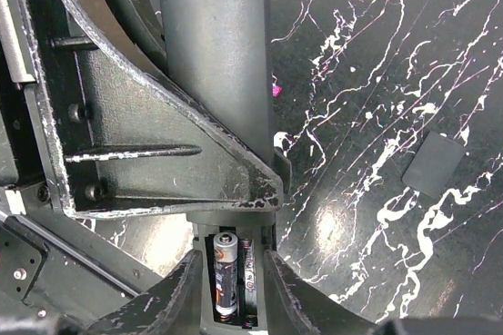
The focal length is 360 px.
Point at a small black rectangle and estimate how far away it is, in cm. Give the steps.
Pixel: (427, 174)
Opposite edges: (418, 190), (448, 138)
Span in pixels = √((448 - 418)² + (190 - 138)²) = 60 px
True span ≈ 5.6 cm
Distance = focal length · true span / span in pixels = 360 · 5.6 / 60 = 33.6 cm
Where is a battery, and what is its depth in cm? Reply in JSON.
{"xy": [226, 242], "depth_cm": 14.8}
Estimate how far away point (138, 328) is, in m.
0.072
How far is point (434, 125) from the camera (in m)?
0.341
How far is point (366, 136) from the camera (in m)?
0.353
